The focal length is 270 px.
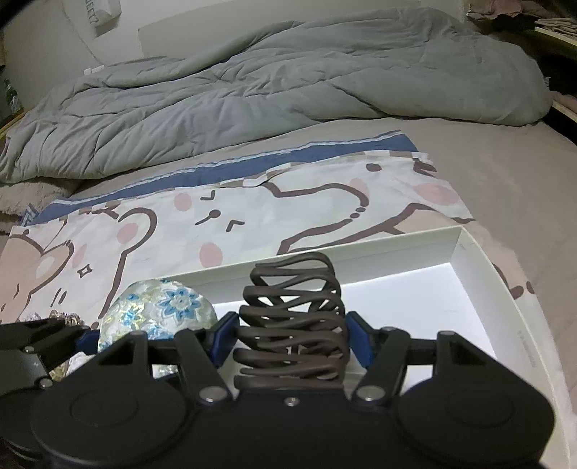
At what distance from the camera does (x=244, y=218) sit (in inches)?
13.33

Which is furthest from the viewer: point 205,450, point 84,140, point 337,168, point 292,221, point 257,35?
point 257,35

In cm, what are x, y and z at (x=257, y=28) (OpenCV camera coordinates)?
(-12.4, -73.8, 65.4)

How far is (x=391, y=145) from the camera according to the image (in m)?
0.44

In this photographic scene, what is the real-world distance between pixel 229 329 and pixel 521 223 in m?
0.40

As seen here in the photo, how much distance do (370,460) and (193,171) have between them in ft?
1.66

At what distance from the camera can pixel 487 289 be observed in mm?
191

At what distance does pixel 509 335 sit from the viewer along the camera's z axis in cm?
15.9

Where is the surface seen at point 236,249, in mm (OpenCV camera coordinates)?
(-67, -3, 304)

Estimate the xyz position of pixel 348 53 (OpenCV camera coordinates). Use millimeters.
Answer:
(149, -548, 584)

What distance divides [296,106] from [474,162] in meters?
0.38

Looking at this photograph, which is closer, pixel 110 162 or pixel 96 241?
pixel 96 241

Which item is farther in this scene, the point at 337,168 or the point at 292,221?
the point at 337,168

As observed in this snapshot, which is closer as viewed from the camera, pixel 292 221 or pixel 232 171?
pixel 292 221

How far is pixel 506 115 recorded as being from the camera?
1.640ft

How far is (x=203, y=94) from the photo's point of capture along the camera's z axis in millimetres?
535

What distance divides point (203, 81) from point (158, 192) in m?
0.44

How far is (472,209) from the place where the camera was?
309 mm

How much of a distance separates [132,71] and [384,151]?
0.87 meters

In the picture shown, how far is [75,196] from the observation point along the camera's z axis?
533mm

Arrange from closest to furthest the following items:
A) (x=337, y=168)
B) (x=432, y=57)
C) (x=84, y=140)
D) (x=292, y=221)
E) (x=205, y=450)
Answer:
1. (x=205, y=450)
2. (x=292, y=221)
3. (x=337, y=168)
4. (x=84, y=140)
5. (x=432, y=57)

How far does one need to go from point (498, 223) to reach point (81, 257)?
24.39 inches

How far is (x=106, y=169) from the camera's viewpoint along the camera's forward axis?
0.52 m
